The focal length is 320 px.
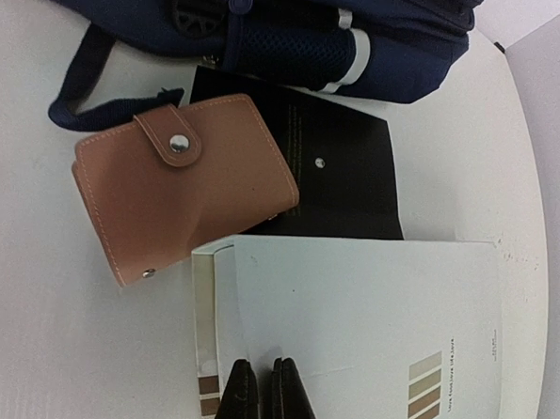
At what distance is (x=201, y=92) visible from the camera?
191 millimetres

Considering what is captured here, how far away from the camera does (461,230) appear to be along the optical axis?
0.868ft

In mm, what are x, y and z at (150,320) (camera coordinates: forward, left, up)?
(149, 66, -57)

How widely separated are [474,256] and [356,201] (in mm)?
93

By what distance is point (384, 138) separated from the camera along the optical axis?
0.809 feet

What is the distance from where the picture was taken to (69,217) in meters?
0.144

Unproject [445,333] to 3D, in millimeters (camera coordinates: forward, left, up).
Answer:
(159, -94, -70)

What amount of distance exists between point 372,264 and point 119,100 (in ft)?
0.506

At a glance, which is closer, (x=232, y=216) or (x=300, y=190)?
(x=232, y=216)

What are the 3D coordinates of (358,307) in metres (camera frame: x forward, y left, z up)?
(0.131, -0.033, -0.042)

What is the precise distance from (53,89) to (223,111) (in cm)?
10.9

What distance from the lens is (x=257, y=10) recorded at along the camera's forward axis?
15.9cm

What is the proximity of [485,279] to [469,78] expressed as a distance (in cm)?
29.7

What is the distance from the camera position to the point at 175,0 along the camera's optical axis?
0.141 m

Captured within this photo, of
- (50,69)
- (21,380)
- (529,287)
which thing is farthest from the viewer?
(529,287)

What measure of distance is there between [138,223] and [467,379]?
213 mm

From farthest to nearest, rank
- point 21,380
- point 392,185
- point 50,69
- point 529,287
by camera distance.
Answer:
point 529,287
point 392,185
point 50,69
point 21,380

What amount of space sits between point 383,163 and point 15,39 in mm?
285

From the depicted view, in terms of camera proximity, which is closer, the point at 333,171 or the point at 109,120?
the point at 109,120

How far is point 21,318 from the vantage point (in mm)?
120

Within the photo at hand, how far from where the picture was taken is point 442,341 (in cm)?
15.6

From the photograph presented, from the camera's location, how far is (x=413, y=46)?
0.617 feet
